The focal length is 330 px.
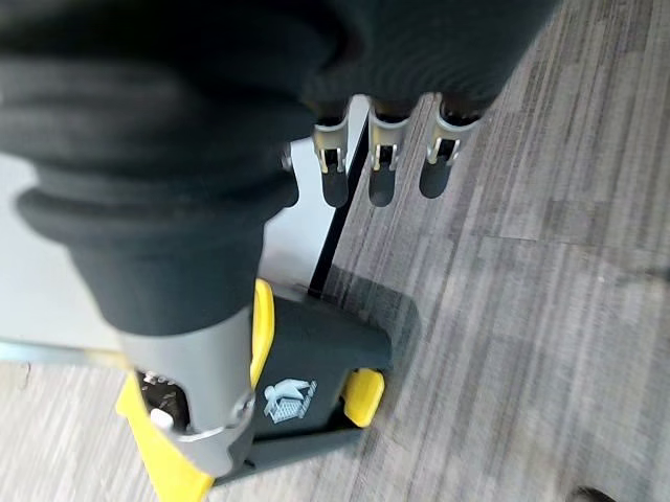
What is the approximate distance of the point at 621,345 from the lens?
47.5 centimetres

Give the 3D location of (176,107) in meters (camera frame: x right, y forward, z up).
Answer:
(-0.019, 0.042, 0.021)

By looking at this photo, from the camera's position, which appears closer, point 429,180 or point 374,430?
point 429,180

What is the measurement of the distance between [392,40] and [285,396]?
18.84 inches

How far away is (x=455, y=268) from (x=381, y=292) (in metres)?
0.169

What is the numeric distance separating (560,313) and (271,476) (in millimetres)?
713

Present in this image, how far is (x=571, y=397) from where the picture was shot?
49.3 centimetres

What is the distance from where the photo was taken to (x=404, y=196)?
796 millimetres

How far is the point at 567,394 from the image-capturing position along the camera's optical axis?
0.497 m

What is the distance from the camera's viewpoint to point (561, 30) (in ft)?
2.213

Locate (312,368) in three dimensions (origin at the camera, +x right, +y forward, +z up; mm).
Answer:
(-15, 505, -157)

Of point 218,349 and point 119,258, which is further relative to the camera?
point 218,349

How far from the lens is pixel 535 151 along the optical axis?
0.641 metres

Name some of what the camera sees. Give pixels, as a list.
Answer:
- can (305,392)

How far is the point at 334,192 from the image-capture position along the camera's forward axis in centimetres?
16.3

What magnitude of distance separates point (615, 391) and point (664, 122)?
17.12 inches

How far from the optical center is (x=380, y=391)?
2.174 feet

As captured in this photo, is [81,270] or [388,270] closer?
[81,270]
